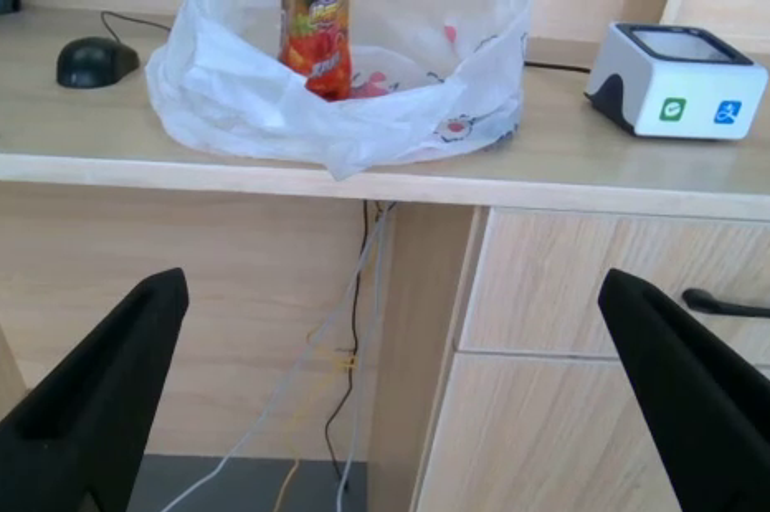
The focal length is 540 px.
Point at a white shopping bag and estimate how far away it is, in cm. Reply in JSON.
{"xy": [243, 99], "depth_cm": 28.9}
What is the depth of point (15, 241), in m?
0.95
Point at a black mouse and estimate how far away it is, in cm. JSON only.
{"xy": [95, 63], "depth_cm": 47.5}
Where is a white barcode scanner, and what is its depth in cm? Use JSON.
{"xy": [676, 83], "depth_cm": 41.9}
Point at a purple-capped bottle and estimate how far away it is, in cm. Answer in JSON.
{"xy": [318, 42], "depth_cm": 43.4}
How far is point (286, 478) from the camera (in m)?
1.25
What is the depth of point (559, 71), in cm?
59.9
